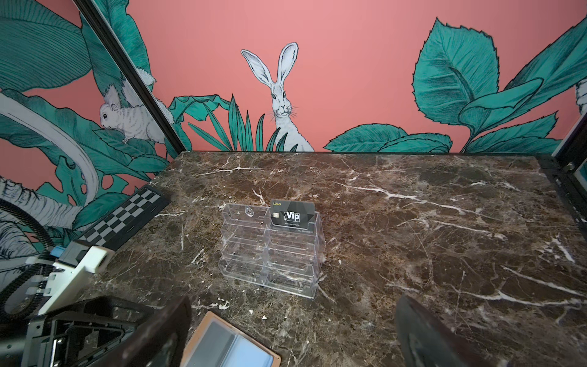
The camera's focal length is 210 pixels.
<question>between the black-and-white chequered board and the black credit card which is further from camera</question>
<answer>The black-and-white chequered board</answer>
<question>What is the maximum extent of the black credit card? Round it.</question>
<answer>Roughly 0.08 m</answer>
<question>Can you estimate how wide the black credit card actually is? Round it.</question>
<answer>Roughly 0.05 m</answer>
